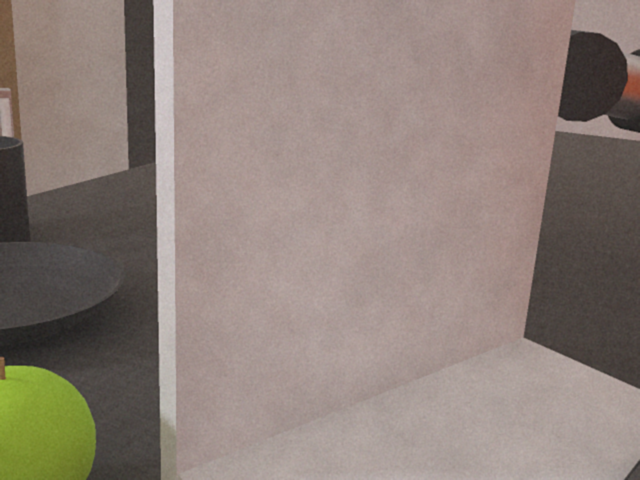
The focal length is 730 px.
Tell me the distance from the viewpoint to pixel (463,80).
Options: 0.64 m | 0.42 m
0.42 m
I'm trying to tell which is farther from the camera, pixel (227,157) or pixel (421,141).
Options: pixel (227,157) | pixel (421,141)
pixel (421,141)
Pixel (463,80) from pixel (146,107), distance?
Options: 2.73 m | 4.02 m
2.73 m
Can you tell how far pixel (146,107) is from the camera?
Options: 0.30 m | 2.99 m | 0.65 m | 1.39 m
2.99 m
